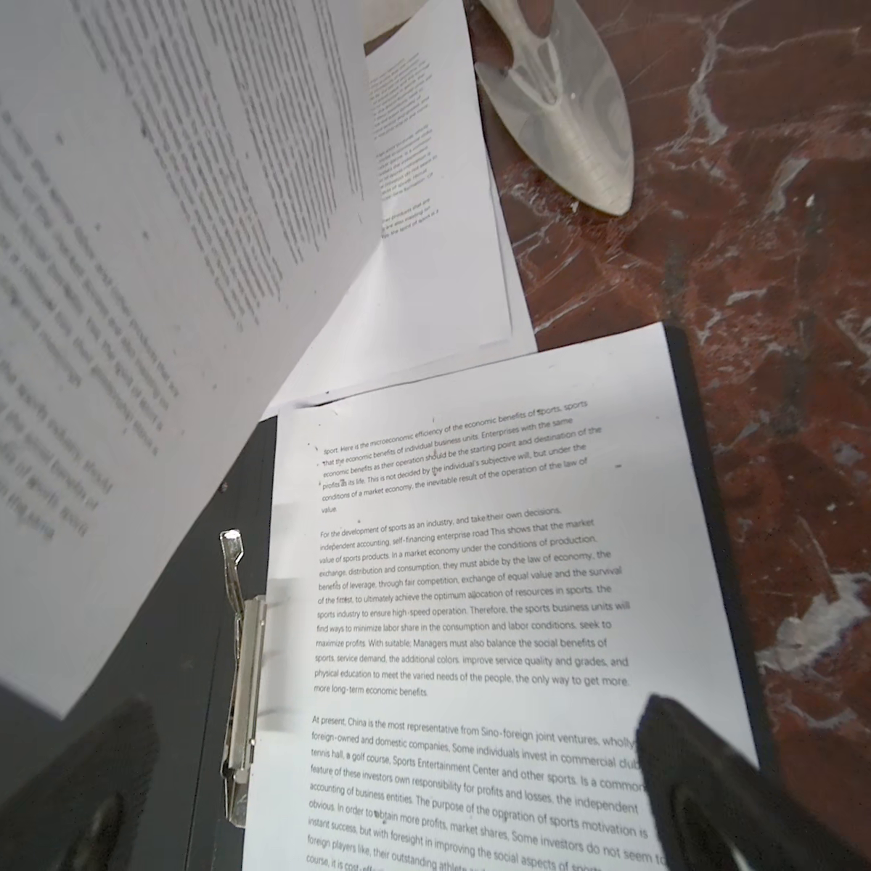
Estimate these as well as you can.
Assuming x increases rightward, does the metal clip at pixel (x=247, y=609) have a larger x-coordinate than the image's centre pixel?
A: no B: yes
A
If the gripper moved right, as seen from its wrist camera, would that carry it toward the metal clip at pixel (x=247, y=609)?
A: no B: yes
A
